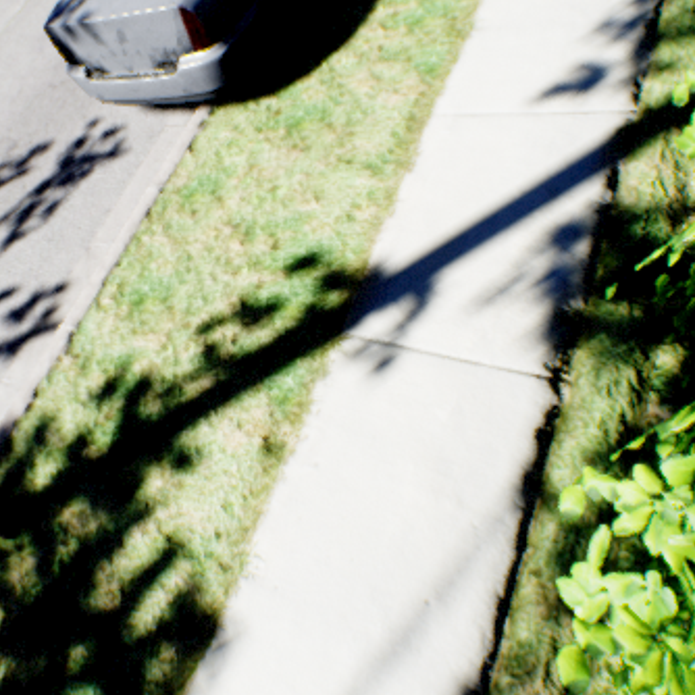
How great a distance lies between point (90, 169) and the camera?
18.5 ft

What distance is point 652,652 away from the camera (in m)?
1.20

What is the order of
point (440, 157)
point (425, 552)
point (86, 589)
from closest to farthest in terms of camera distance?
point (425, 552), point (86, 589), point (440, 157)

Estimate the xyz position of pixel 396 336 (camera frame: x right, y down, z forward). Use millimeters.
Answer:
(236, -79, 3752)

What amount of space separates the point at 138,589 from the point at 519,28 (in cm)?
435

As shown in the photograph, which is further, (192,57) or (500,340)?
(192,57)

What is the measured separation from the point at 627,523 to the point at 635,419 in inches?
83.7

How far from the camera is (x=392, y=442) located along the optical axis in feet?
11.3

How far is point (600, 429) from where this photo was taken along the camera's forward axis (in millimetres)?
3230

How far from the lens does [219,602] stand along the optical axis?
3272mm

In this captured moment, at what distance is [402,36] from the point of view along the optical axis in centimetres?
507

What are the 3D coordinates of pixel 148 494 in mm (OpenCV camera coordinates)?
(-1125, 807, 3668)

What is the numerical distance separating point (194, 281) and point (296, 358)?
3.42 ft

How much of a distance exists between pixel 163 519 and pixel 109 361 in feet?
4.00

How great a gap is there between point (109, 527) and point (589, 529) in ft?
7.80

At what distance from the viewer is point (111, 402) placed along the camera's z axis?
407cm

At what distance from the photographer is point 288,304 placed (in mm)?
4063

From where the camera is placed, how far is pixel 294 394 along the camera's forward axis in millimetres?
3734

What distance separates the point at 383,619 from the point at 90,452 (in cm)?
197

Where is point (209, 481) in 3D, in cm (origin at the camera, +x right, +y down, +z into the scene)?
(-77, 71, 361)

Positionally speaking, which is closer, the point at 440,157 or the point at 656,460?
the point at 656,460

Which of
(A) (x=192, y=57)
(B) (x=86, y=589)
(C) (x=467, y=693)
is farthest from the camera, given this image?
(A) (x=192, y=57)

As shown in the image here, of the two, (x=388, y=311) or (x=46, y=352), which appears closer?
(x=388, y=311)
